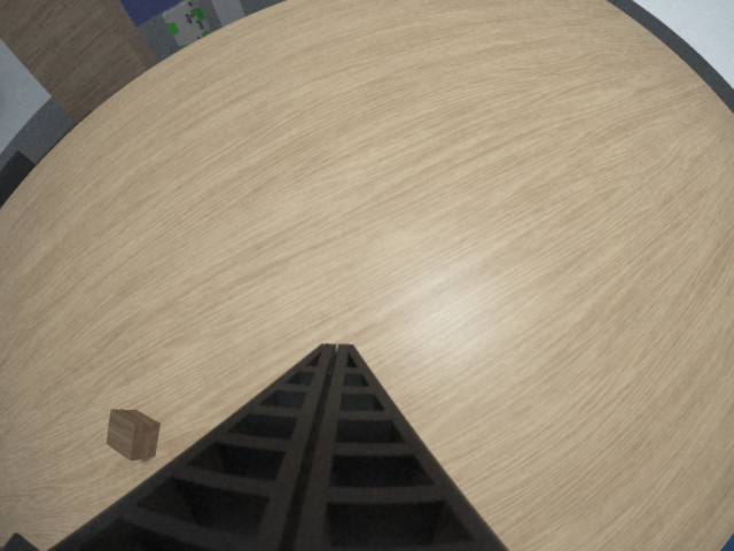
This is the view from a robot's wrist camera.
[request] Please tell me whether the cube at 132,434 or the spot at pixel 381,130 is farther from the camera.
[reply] the spot at pixel 381,130
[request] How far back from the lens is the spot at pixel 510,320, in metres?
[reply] about 0.210 metres
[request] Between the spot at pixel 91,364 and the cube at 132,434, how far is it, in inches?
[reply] about 4.5 inches
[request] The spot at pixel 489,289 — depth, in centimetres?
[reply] about 21.8 centimetres
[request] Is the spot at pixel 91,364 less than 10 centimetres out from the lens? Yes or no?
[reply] no
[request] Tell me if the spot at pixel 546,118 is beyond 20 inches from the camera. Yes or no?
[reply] no
